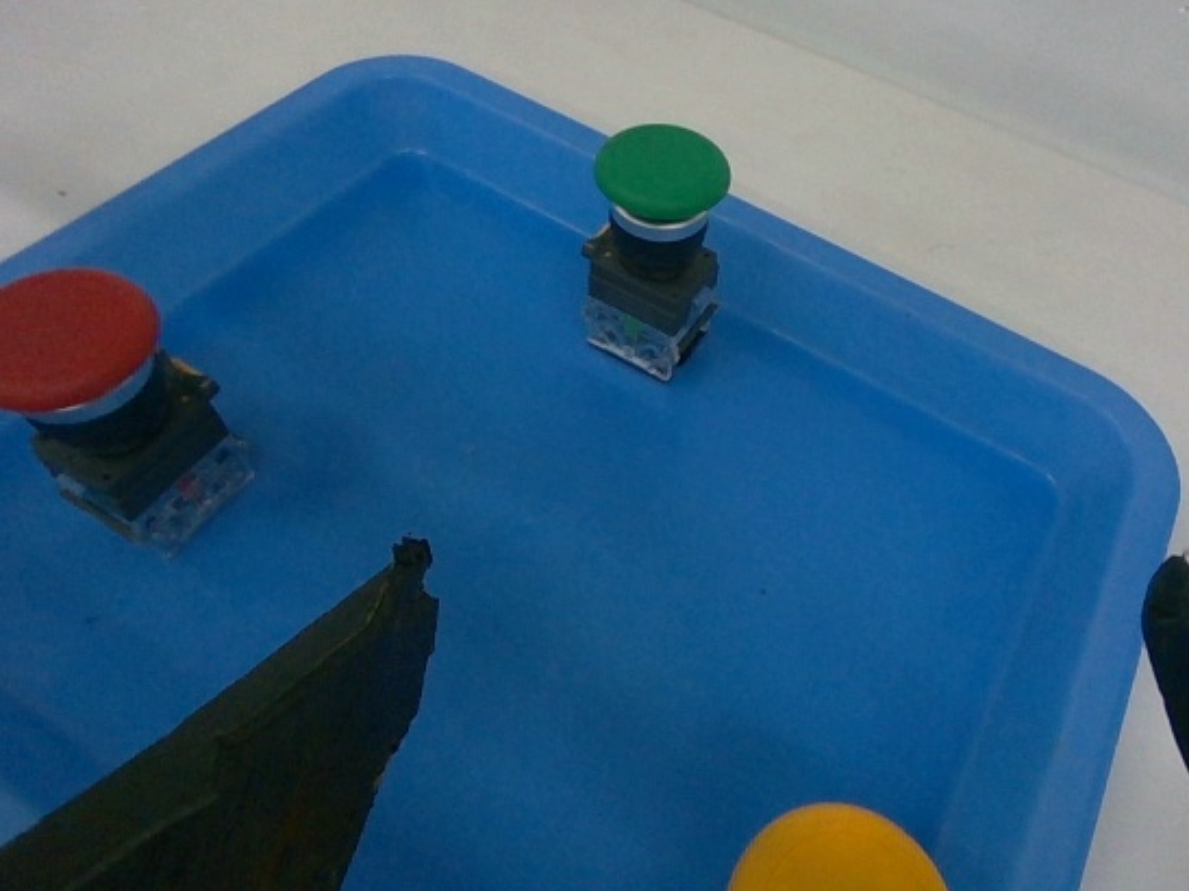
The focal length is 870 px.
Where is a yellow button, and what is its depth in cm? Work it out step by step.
Location: (837, 855)
Opposite edges: (746, 849), (924, 849)
Span in the image = 924 − 746 = 178 px
Actual span ≈ 3.0 cm
Distance from the camera = focal length × actual span ÷ span in the image = 870 × 3.0 ÷ 178 = 14.7 cm
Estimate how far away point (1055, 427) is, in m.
0.277
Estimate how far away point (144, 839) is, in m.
0.060
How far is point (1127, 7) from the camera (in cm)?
39.3
